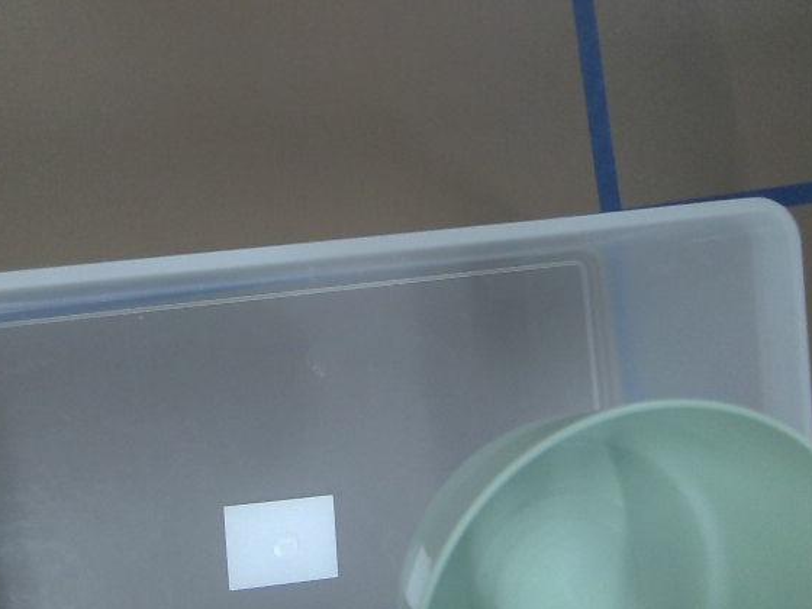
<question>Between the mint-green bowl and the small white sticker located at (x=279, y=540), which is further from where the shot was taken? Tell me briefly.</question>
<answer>The small white sticker is farther.</answer>
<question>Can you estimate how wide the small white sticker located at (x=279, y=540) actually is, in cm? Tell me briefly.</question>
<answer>About 4.4 cm, judging by the image.</answer>
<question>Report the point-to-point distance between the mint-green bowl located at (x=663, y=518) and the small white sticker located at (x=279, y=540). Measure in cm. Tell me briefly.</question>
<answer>roughly 14.9 cm</answer>
